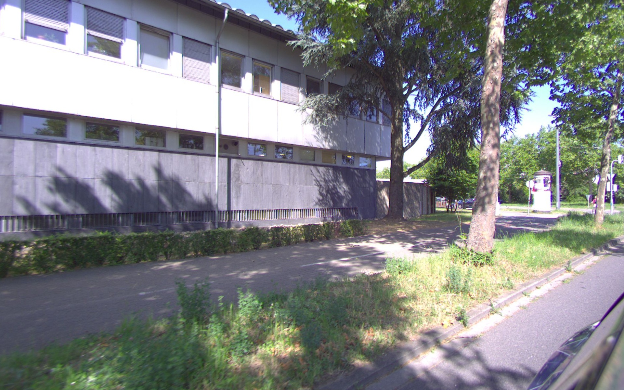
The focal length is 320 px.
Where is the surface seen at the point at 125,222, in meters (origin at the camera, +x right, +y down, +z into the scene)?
(-6.43, 1.08, 11.41)

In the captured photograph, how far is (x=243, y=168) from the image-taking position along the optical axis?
46.7 ft

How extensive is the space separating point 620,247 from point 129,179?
15.7 meters

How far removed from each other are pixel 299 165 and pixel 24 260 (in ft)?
38.1

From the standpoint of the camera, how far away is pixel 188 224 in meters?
12.7

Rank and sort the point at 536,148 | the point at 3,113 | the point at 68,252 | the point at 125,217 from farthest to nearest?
the point at 536,148, the point at 125,217, the point at 3,113, the point at 68,252

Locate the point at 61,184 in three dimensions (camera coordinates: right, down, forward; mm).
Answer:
(-7796, -222, 10227)

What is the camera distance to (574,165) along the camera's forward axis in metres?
63.2

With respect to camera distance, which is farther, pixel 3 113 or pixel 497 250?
pixel 3 113

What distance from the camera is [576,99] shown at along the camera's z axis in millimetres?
12052

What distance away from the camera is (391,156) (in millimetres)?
16953

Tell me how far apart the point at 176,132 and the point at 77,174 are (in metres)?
3.56

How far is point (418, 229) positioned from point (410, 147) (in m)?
4.79

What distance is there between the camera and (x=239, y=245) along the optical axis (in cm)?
856

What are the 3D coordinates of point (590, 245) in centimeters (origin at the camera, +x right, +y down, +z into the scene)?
(756, 140, 865)

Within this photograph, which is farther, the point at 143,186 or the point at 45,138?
the point at 143,186

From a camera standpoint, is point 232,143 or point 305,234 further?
point 232,143

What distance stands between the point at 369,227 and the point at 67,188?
10.9 m

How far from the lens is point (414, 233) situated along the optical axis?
1198 cm

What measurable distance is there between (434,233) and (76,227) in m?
12.6

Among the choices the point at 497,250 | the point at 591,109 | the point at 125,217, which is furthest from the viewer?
the point at 591,109

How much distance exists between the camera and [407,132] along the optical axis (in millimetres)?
13603

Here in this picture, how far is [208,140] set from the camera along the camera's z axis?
43.8 ft
